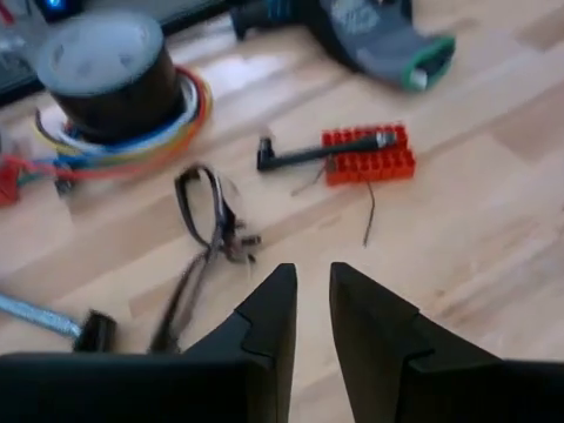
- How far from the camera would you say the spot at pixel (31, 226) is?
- It's roughly 12.0 inches from the lens.
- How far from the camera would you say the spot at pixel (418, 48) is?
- It's roughly 12.7 inches from the lens.
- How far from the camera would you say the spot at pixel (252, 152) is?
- It's roughly 12.7 inches from the lens.
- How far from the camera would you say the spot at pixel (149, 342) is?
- It's roughly 9.4 inches from the lens.
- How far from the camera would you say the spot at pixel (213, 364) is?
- It's roughly 1.4 inches from the lens.
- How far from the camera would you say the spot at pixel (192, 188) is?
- It's roughly 12.1 inches from the lens.
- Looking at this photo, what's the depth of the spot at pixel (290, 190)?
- Somewhere near 11.5 inches.
